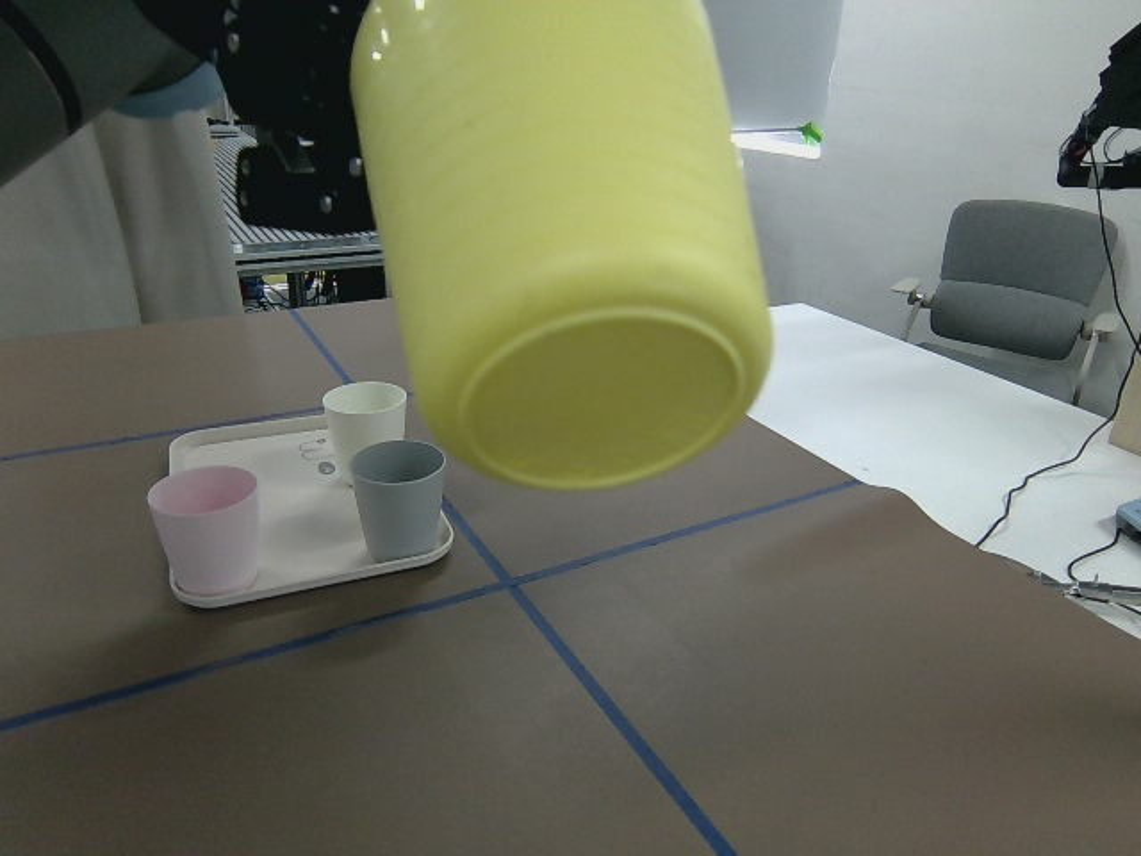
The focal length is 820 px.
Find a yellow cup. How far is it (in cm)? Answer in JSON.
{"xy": [615, 280], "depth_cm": 15.2}
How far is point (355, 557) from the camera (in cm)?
68.3
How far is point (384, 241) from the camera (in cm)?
18.9
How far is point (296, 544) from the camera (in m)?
0.696
